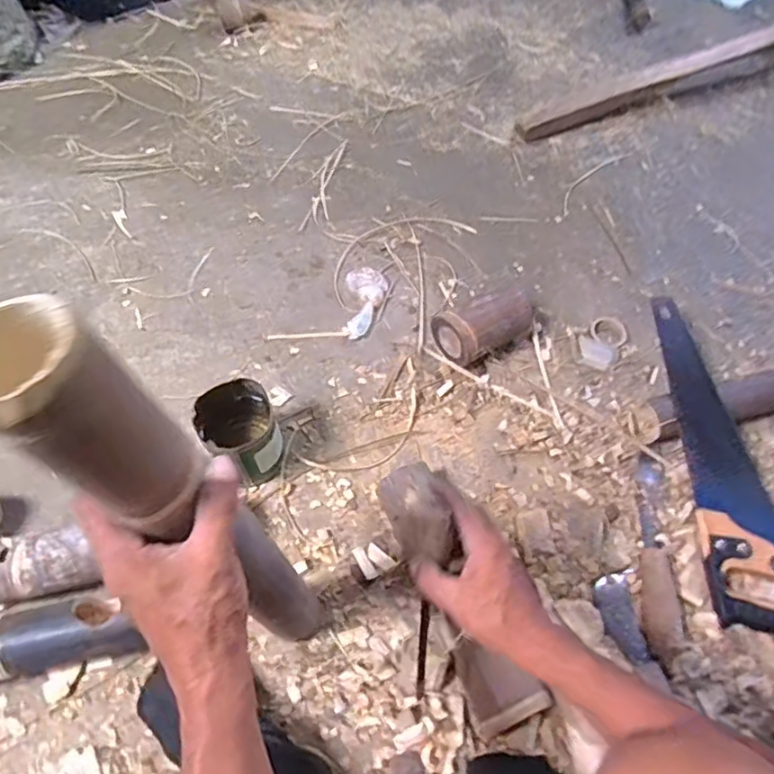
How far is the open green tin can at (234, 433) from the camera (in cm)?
78.4
